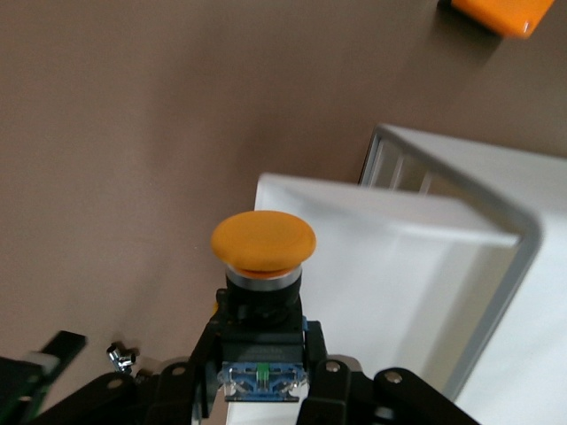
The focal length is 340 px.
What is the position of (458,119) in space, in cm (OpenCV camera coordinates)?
(21.8, -11.9, 43.0)

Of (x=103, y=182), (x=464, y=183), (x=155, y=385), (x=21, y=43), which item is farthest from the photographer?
(x=103, y=182)

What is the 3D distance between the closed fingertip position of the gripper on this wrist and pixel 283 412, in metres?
0.11

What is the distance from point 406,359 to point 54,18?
47.0 cm

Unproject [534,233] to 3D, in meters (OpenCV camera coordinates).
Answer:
(0.129, 0.010, 0.175)

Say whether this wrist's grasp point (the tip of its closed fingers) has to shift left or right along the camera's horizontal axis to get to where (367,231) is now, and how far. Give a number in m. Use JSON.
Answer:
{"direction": "right", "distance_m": 0.057}

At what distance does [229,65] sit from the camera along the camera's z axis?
1.277 ft

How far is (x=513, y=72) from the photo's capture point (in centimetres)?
40.6

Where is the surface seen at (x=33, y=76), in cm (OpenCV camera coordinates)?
(-28.6, -15.6, 38.4)

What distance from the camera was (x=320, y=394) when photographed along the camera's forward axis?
9.8 centimetres

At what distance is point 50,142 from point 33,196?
0.279 ft

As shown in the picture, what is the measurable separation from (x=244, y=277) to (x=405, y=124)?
1.222ft

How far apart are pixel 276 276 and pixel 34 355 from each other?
0.940ft

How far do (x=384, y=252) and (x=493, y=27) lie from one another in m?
0.29

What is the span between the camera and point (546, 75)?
1.346 feet

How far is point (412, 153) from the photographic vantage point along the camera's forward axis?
12.63 inches

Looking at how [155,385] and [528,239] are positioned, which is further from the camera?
[528,239]

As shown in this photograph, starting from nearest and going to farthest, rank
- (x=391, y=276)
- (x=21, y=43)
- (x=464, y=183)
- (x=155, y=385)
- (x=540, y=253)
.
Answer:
(x=155, y=385) < (x=540, y=253) < (x=391, y=276) < (x=464, y=183) < (x=21, y=43)

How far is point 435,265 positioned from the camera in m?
0.20

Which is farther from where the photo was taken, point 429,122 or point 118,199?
point 118,199

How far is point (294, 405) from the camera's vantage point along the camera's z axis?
0.23 m

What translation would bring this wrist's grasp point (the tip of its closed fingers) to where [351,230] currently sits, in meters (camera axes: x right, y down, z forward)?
(0.048, -0.050, 0.032)

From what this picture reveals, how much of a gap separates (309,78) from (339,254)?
0.872 ft

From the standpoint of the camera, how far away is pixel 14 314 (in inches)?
21.42

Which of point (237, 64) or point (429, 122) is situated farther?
point (429, 122)

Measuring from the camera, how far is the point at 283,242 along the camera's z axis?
0.13 m

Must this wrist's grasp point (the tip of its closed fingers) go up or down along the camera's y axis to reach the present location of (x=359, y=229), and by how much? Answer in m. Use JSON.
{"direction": "up", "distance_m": 0.051}
